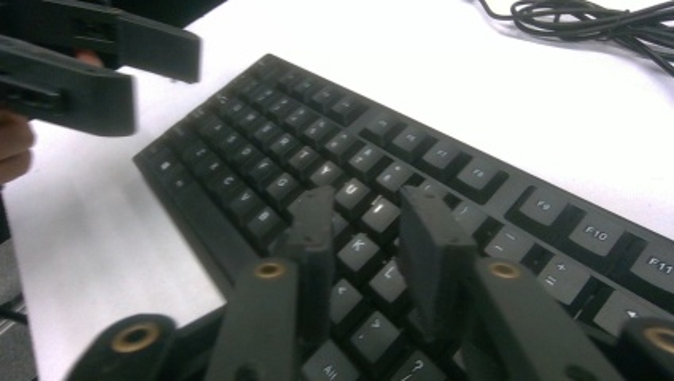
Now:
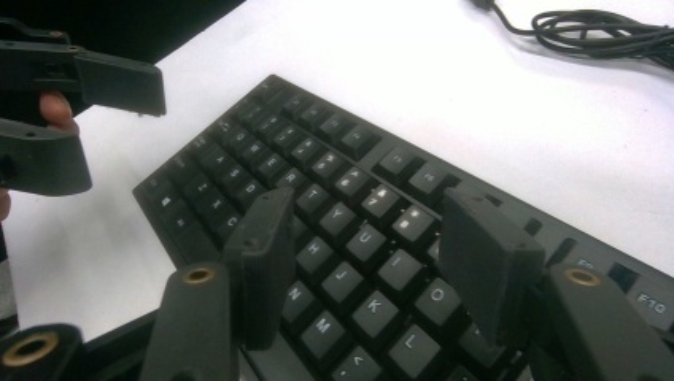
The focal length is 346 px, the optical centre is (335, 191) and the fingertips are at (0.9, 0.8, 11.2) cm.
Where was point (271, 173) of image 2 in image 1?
[266, 138]
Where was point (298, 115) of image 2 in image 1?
[291, 87]
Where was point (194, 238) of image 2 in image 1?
[193, 197]
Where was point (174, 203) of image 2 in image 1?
[173, 167]
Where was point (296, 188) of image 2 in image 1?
[289, 150]
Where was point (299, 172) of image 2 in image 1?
[292, 136]
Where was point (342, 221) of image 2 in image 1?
[332, 177]
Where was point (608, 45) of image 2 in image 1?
[575, 28]
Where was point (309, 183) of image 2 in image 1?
[301, 145]
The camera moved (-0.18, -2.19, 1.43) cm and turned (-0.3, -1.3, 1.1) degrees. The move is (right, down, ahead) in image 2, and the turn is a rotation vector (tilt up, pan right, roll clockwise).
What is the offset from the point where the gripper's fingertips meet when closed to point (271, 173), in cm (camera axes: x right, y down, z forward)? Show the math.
Match in image 1: (266, 138)
Lens distortion: small
With the camera's turn undone = (266, 138) rotated by (0.3, 1.3, -1.1) degrees = (273, 138)
Disparity in y = 138 - 173 = -35 px
Pixels from centre = 138 - 191 = -53 px
Depth = (focal length * move down - pixels from centre * move ahead) / disparity = (346 * (-2.19) - (-53) * 1.43) / (-35) = (-757.74 - (-75.79)) / (-35) = -681.95 / (-35) = 19.5 cm
Right of the camera = (x - centre x) * depth / focal length = (271 - 335) * 19.5 / 346 = -3.6 cm
Down from the camera = (y - centre y) * depth / focal length = (173 - 191) * 19.5 / 346 = -1.0 cm
Offset = (right, down, depth) - fingertips = (-3.6, -1.0, 19.5) - (0.9, 0.8, 11.2) = (-4.5, -1.8, 8.3) cm
Between the fingers? no
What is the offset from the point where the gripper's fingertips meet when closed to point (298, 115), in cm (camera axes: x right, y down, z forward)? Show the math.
Match in image 1: (291, 87)
Lens distortion: small
With the camera's turn undone = (291, 87) rotated by (0.3, 1.3, -1.1) degrees = (297, 86)
Disparity in y = 86 - 115 = -29 px
Pixels from centre = 86 - 191 = -105 px
Depth = (focal length * move down - pixels from centre * move ahead) / disparity = (346 * (-2.19) - (-105) * 1.43) / (-29) = (-757.74 - (-150.15)) / (-29) = -607.59 / (-29) = 21.0 cm
Right of the camera = (x - centre x) * depth / focal length = (298 - 335) * 21.0 / 346 = -2.2 cm
Down from the camera = (y - centre y) * depth / focal length = (115 - 191) * 21.0 / 346 = -4.6 cm
Offset = (right, down, depth) - fingertips = (-2.2, -4.6, 21.0) - (0.9, 0.8, 11.2) = (-3.1, -5.4, 9.8) cm
Between the fingers? no
